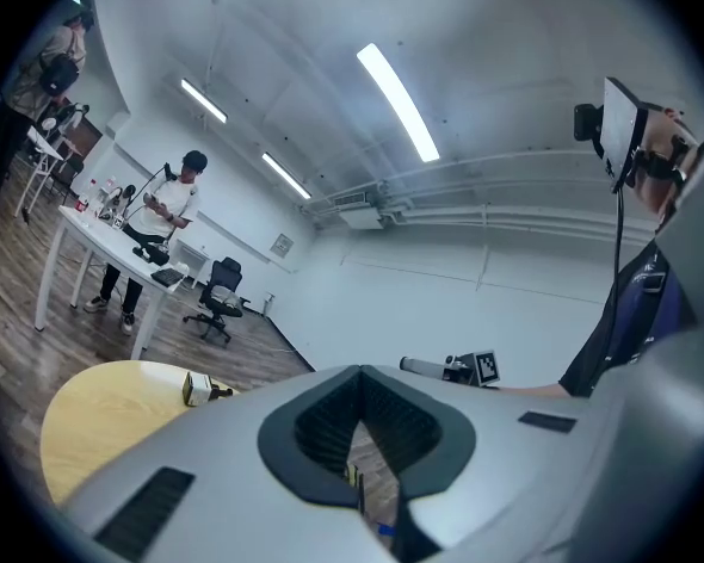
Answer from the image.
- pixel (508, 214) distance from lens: 1.6 m
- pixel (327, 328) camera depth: 3.3 m
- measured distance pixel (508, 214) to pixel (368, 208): 2.2 m
